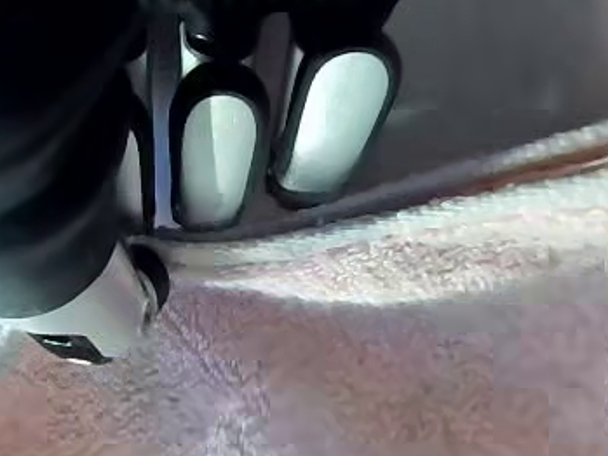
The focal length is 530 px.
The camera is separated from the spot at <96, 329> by 88 mm.
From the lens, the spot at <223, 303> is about 123 mm away.
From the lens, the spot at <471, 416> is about 134 mm away.
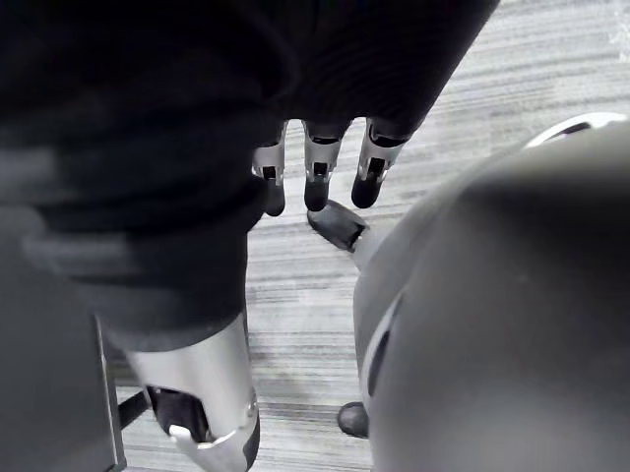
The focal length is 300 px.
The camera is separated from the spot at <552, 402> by 68 mm.
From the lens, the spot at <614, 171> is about 88 mm away.
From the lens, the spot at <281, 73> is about 57 mm away.
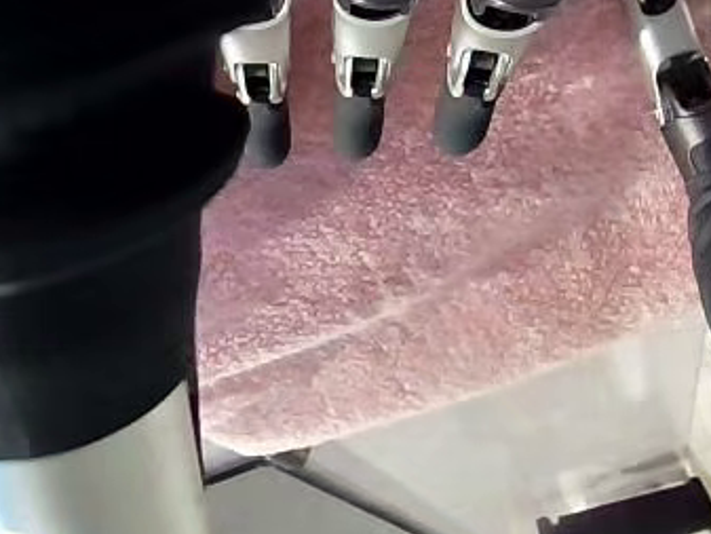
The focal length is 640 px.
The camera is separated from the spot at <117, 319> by 67 mm.
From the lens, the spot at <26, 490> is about 77 mm away.
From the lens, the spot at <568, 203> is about 261 mm away.
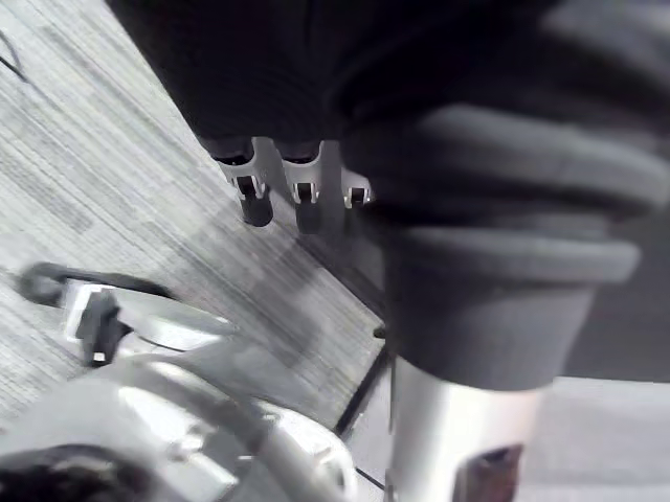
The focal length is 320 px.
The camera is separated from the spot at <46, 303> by 456 mm.
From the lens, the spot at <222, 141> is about 99 mm away.
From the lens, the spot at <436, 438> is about 66 mm away.
